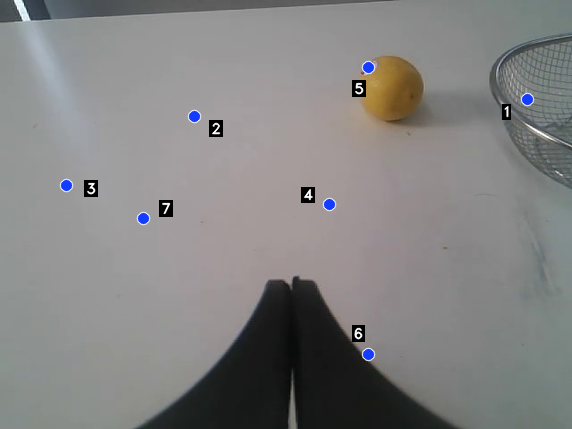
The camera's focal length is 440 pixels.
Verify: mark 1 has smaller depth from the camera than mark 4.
nope

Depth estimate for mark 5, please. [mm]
399

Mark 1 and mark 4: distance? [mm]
217

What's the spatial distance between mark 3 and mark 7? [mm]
81

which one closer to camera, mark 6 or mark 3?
mark 6

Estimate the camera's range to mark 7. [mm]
323

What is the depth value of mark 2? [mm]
431

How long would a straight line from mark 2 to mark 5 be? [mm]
172

